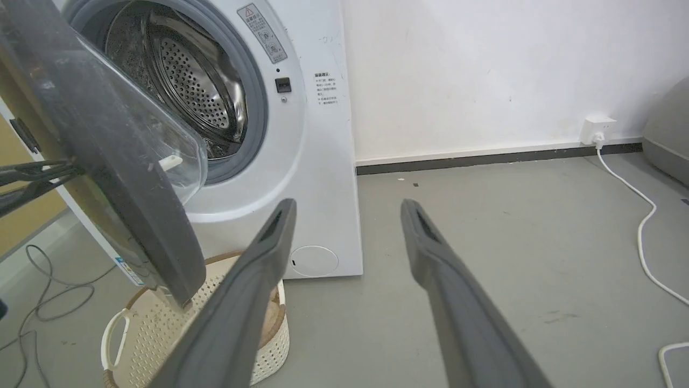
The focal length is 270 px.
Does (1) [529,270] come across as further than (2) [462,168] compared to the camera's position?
No

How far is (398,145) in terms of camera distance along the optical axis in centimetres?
99.9

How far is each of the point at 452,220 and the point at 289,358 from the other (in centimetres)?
58.9

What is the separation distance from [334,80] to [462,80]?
2.186 ft

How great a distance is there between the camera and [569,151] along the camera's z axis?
0.992 m

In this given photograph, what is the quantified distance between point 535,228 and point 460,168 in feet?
1.209

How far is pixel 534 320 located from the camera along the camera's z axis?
53.5 centimetres

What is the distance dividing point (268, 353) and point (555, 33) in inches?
45.53

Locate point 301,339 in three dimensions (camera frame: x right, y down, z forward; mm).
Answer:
(-88, 317, 564)

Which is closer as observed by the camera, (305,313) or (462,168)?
(305,313)

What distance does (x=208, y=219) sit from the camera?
0.552 metres

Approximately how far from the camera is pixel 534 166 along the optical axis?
99.9cm

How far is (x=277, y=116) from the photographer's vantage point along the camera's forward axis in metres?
0.442

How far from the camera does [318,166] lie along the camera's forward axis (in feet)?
1.554

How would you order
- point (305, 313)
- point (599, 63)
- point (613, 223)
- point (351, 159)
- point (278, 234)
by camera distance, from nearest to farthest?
point (278, 234) → point (351, 159) → point (305, 313) → point (613, 223) → point (599, 63)

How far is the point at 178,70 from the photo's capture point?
0.767m

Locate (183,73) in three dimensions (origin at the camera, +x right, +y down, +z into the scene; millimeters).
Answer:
(-472, -354, 768)

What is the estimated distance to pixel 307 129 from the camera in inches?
17.22

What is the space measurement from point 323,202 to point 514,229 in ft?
1.936

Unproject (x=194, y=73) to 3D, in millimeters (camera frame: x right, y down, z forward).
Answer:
(-435, -349, 763)

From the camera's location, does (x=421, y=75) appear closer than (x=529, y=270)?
No

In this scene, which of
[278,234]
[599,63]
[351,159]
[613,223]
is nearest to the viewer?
[278,234]

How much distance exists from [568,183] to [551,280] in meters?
0.474
